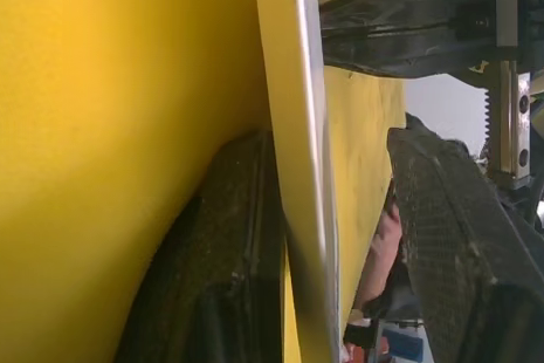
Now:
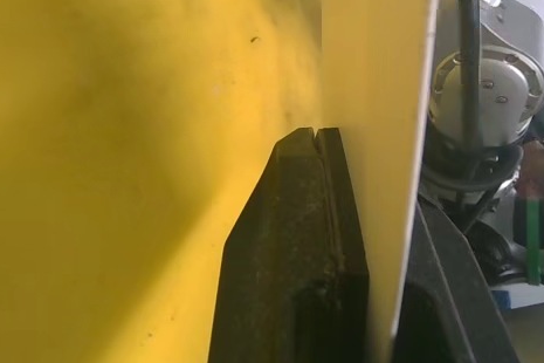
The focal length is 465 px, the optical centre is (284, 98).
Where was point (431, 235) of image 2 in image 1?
on the gripper
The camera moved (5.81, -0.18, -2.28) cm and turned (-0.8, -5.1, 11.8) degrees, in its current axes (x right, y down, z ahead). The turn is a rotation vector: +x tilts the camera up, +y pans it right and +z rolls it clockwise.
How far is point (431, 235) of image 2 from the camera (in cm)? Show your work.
Same point in image 1: it moves with the camera, so can't triangulate
Depth by eye ≈ 6.5 cm
